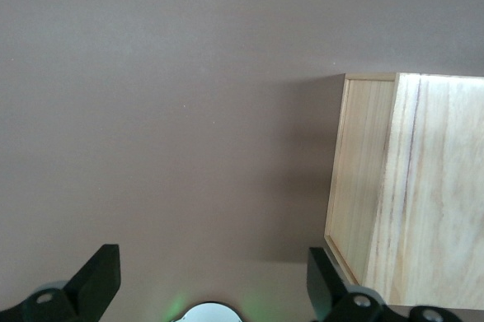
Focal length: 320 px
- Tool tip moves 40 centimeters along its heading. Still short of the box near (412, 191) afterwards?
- nope
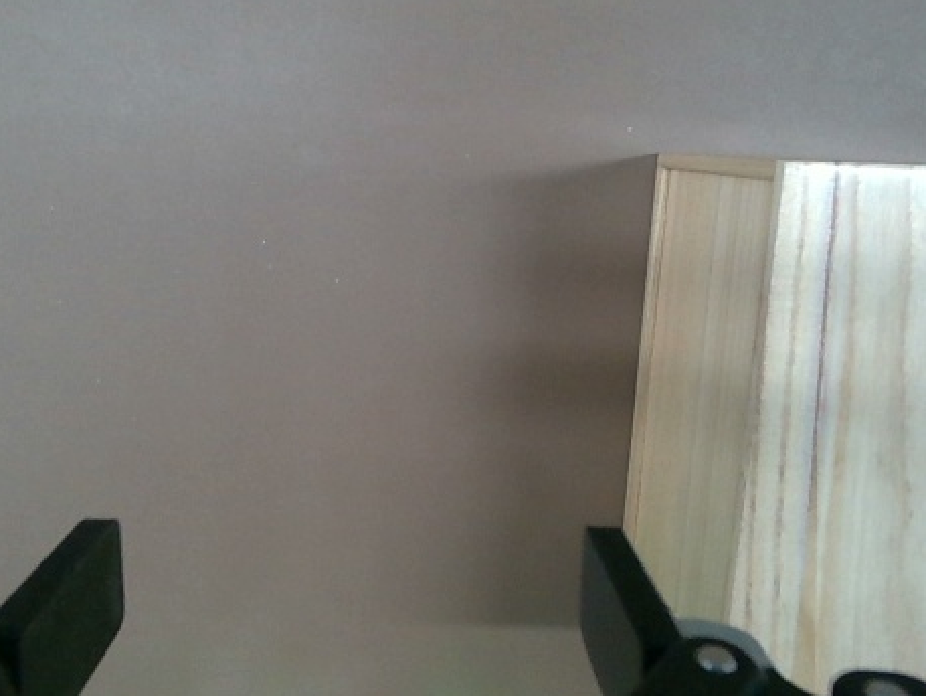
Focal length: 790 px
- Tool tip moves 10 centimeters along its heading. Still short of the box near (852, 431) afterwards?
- yep
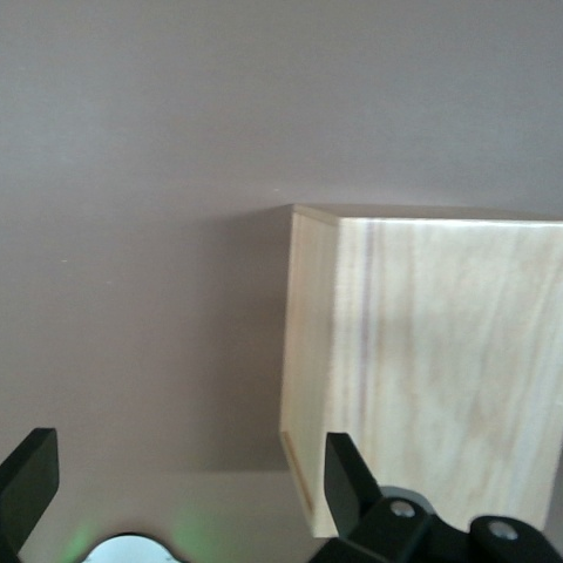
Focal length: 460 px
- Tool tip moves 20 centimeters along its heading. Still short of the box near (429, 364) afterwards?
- yep
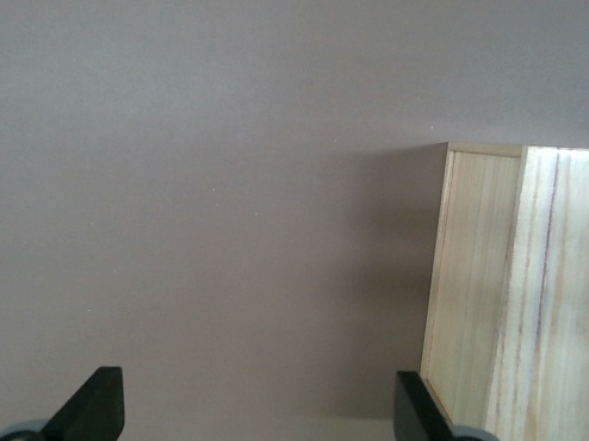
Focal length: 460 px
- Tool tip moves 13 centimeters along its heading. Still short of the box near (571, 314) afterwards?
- yep
